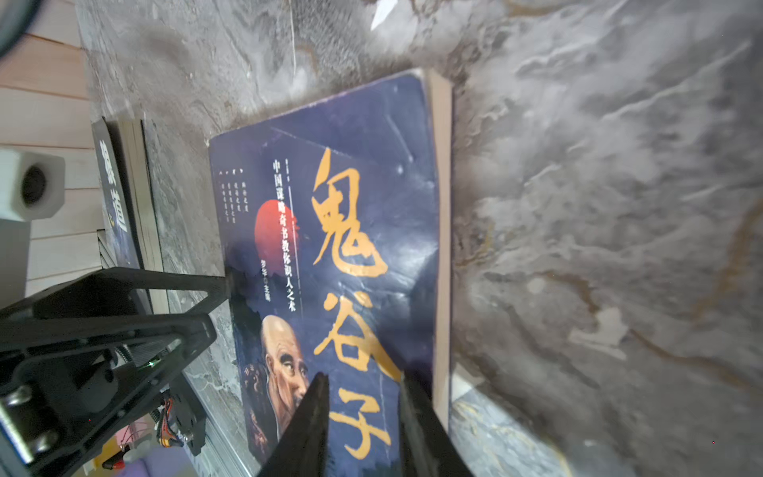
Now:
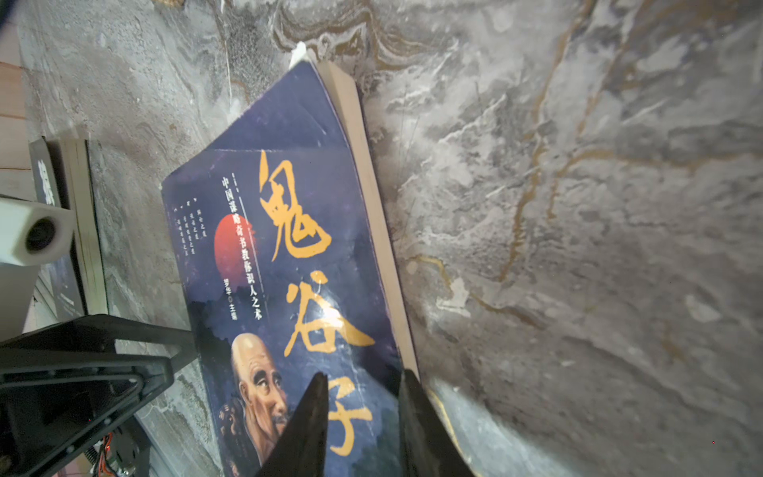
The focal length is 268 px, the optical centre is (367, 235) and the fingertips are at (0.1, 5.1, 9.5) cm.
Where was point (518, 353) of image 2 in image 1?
[707, 421]
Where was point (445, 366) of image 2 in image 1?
[575, 413]
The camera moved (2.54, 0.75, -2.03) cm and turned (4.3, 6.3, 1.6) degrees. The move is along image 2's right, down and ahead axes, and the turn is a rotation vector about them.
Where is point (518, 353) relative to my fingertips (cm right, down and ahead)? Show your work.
Same point in image 1: (707, 421)
Lens distortion: small
Without the rotation = (707, 421) rotated by (-4.3, -6.3, -1.6) degrees = (658, 418)
Parallax in x = 658 - 518 = 140 px
Pixels from centre = 658 - 367 = 291 px
Depth = (focal length · move right - pixels from centre · move ahead) / parallax = (268 · 2.54 - 291 · (-2.03)) / 140 = (680.72 - (-590.73)) / 140 = 1271.45 / 140 = 9.1 cm
Right of the camera ≈ 5.1 cm
Down from the camera ≈ 3.8 cm
From the fingertips = (right, down, depth) - fingertips = (5.1, 3.8, 9.1) - (0.1, 5.1, 9.5) = (5.0, -1.3, -0.4) cm
Between the fingers? no
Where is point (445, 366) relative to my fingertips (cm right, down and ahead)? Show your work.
Same point in image 1: (575, 413)
Lens distortion: small
Without the rotation = (575, 413) rotated by (-4.3, -6.3, -1.6) degrees = (545, 423)
Parallax in x = 545 - 445 = 100 px
Pixels from centre = 545 - 367 = 178 px
Depth = (focal length · move right - pixels from centre · move ahead) / parallax = (268 · 2.54 - 178 · (-2.03)) / 100 = (680.72 - (-361.34)) / 100 = 1042.06 / 100 = 10.4 cm
Right of the camera ≈ 3.0 cm
Down from the camera ≈ 4.8 cm
From the fingertips = (right, down, depth) - fingertips = (3.0, 4.8, 10.4) - (0.1, 5.1, 9.5) = (2.9, -0.3, 0.9) cm
Between the fingers? maybe
